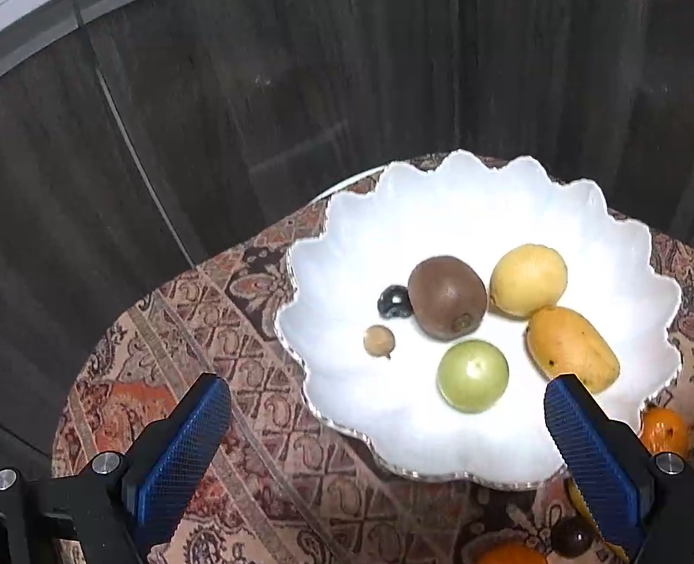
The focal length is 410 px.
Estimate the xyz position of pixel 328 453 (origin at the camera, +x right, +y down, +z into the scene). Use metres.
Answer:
(-0.015, 0.119, 0.270)

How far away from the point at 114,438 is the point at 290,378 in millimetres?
167

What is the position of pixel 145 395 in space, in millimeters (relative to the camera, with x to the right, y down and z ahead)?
(-176, 98, 318)

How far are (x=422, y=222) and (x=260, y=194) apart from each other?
0.22 metres

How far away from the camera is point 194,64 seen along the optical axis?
1.134 feet

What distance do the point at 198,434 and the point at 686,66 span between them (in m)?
0.45

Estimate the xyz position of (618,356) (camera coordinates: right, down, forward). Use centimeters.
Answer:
(19.6, 5.7, 25.1)

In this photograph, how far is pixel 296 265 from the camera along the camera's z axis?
0.30m

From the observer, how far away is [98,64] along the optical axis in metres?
0.29

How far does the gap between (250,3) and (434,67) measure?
283mm

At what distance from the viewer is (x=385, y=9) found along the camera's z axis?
415mm

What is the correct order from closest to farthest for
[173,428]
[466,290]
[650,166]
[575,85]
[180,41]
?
[173,428] → [466,290] → [180,41] → [650,166] → [575,85]

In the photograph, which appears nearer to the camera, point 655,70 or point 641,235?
point 641,235

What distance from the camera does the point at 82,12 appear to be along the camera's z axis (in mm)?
248

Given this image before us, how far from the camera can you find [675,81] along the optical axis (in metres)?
0.27

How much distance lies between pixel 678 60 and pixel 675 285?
0.755 ft

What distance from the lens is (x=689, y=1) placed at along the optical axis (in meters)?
0.20

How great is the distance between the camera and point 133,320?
37.8 cm

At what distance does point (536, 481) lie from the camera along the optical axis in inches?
6.74

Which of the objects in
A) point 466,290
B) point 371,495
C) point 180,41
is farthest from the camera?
point 180,41

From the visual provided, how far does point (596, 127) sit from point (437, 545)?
1.466ft

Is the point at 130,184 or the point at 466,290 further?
the point at 130,184

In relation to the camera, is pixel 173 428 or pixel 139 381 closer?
pixel 173 428
